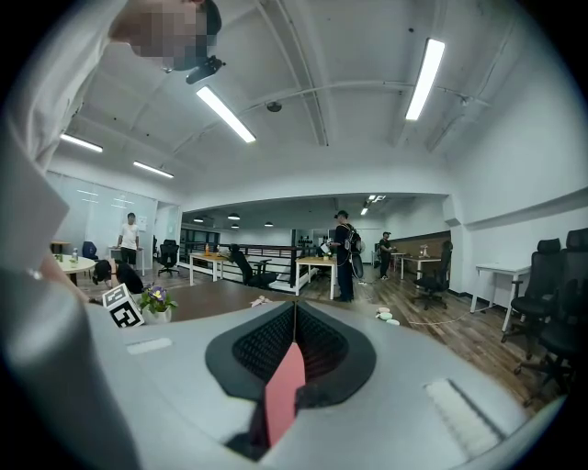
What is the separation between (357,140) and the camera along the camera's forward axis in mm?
2469

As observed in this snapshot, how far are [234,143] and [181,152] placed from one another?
171.4cm

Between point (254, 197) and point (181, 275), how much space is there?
2.97 meters

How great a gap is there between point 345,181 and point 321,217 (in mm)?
2367

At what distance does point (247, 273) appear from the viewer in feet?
7.40

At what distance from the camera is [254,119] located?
2.17 m

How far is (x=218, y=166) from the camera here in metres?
3.70

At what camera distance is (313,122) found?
7.062ft

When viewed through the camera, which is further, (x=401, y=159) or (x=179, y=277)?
(x=179, y=277)

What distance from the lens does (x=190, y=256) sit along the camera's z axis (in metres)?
2.44

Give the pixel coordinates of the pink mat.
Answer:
(286, 395)

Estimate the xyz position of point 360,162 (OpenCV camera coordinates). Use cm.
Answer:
(126.5, -139.7, 243.5)

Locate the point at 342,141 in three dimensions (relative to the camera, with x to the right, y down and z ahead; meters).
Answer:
(0.971, -1.939, 2.577)

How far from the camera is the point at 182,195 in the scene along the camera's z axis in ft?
13.77

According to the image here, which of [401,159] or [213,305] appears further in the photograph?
[401,159]

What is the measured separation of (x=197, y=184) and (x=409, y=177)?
5908 millimetres

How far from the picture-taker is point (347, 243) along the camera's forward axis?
2.22 m

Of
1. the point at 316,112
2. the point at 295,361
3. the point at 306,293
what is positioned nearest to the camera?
the point at 295,361
